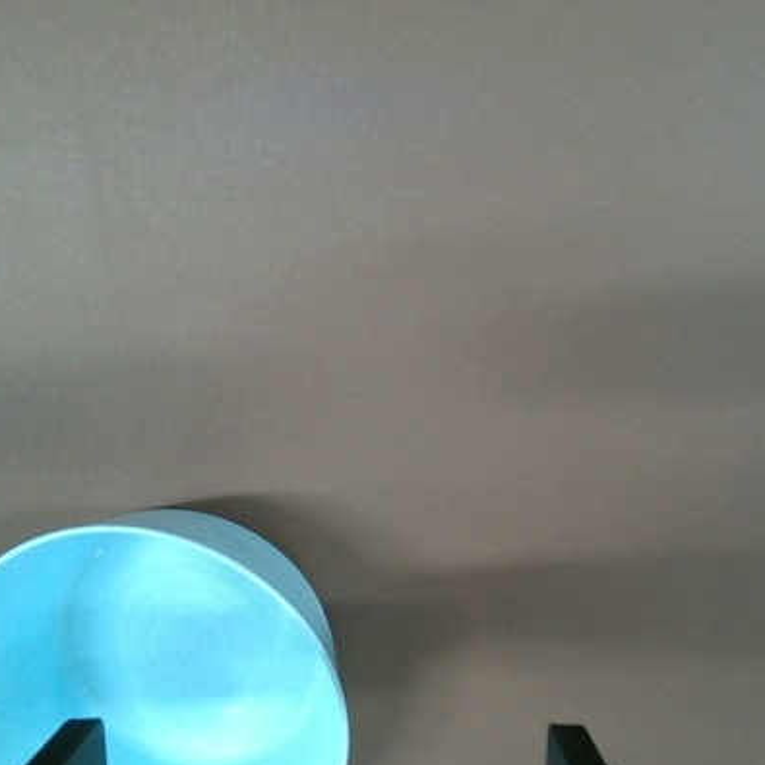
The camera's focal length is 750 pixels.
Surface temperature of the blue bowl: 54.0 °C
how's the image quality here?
Soft and a bit grainy, with dim, uneven lighting.
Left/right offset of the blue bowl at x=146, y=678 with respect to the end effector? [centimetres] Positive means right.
-6.9
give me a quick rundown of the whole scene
A light blue bowl sits at the lower left on a plain grey-brown surface, cut off by the frame edge. Two dark gripper fingertips poke in at the bottom, one overlapping the bowl in view. The rest of the surface is empty apart from soft shadows.
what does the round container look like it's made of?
It looks like smooth, slightly shiny plastic, though glazed ceramic is possible.
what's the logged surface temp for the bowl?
54.0 °C
